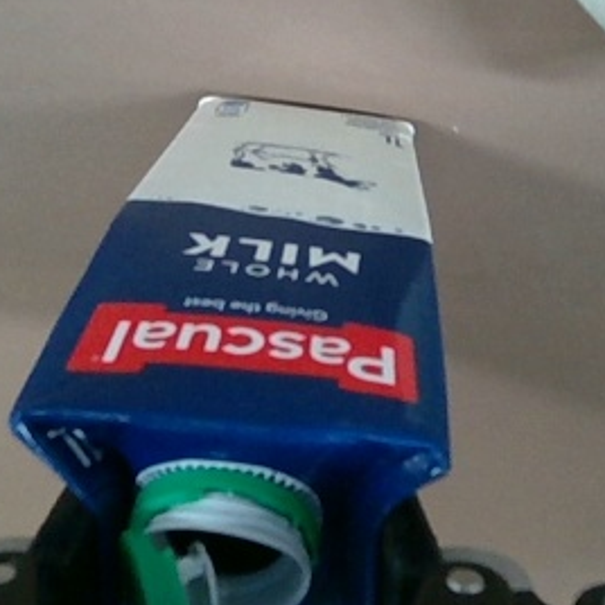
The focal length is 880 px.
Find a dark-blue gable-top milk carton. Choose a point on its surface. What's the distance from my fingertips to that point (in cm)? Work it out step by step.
Where the fingertips would meet: pixel (245, 534), depth ~ 16.4 cm
Dark-blue gable-top milk carton: pixel (235, 387), depth ~ 13.2 cm
Forward = object depth - fingertip depth = 13.2 - 16.4 = -3.2 cm
Right of the fingertips ~ 0.1 cm
Down from the fingertips ~ -3.5 cm
Distance = sqrt(forward**2 + right**2 + down**2) = sqrt((-3.2)**2 + 0.1**2 + (-3.5)**2) = 4.7 cm
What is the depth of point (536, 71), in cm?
30.0
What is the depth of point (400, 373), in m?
0.141
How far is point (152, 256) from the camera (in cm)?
16.6
